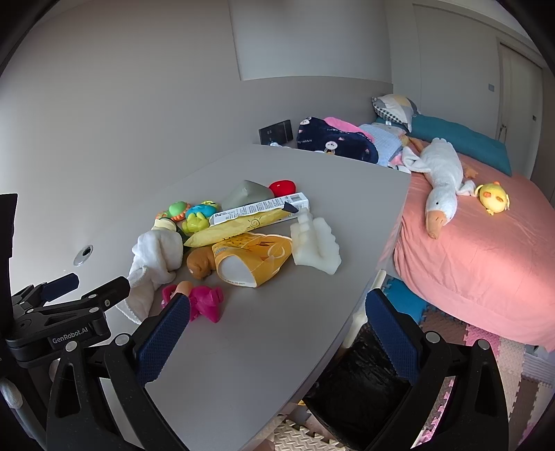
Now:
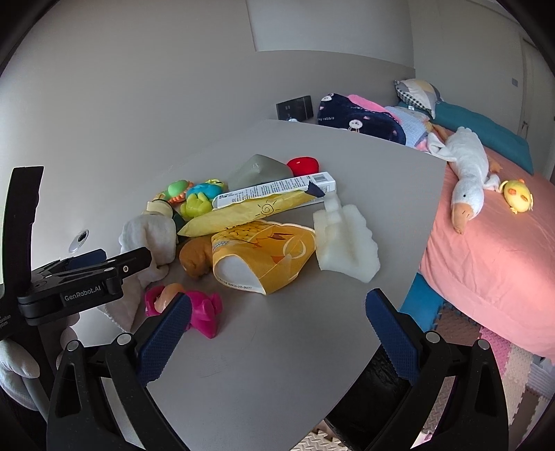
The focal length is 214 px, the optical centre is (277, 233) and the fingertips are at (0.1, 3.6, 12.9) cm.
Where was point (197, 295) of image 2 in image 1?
[204, 288]
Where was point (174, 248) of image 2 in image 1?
[181, 256]
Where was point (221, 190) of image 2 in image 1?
[215, 210]
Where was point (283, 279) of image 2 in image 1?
[269, 272]
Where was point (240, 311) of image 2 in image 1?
[237, 299]
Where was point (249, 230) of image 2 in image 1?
[242, 240]
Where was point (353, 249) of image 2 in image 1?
[319, 250]
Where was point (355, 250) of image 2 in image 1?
[321, 250]
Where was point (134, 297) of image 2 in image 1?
[148, 297]
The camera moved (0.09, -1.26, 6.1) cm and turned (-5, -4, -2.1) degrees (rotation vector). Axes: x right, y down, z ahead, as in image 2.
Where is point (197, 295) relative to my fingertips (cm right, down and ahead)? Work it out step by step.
Same point in image 1: (204, 288)
Lens distortion: small
Corrected for the turn = (204, 288) rotated by (5, 4, 2.1) degrees = (220, 265)
Shift in y = 265 − 295 = -30 px
Pixels from centre = 265 − 233 = 32 px
Depth = (focal length × move down − pixels from centre × move ahead) ÷ shift = (214 × (-1.26) − 32 × 6.1) ÷ (-30) = (-269.64 − 195.2) ÷ (-30) = -464.84 ÷ (-30) = 15.5 cm
Right of the camera ≈ -6.3 cm
Down from the camera ≈ 4.9 cm
Offset = (right, down, depth) − fingertips = (-6.3, 4.9, 15.5) − (0.1, 3.6, 12.9) = (-6.4, 1.3, 2.6) cm
Is that point where the fingertips would close? no
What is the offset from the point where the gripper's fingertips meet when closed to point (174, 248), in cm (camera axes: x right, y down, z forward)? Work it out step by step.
Same point in image 1: (181, 256)
Lens distortion: small
Corrected for the turn = (181, 256) rotated by (5, 4, 2.1) degrees = (198, 234)
Shift in x = 198 − 174 = 24 px
Pixels from centre = 198 − 277 = -79 px
Depth = (focal length × move right − pixels from centre × move ahead) ÷ shift = (214 × 0.09 − (-79) × 6.1) ÷ 24 = (19.26 − (-481.9)) ÷ 24 = 501.16 ÷ 24 = 20.9 cm
Right of the camera ≈ -11.0 cm
Down from the camera ≈ 1.7 cm
Offset = (right, down, depth) − fingertips = (-11.0, 1.7, 20.9) − (0.1, 3.6, 12.9) = (-11.1, -1.9, 8.0) cm
Is that point where the fingertips would close? no
